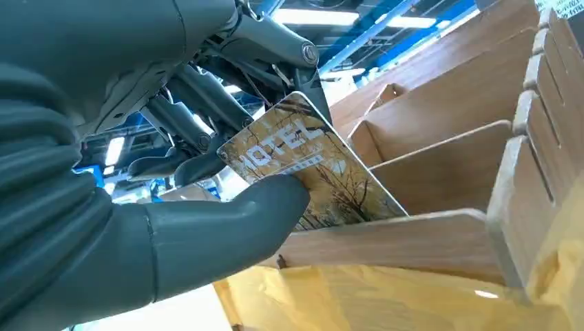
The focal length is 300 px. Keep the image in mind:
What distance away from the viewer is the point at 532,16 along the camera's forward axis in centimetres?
14.6

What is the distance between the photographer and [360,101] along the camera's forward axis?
247 millimetres

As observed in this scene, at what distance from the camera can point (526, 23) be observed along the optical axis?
148 millimetres

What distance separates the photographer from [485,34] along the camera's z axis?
16.4cm
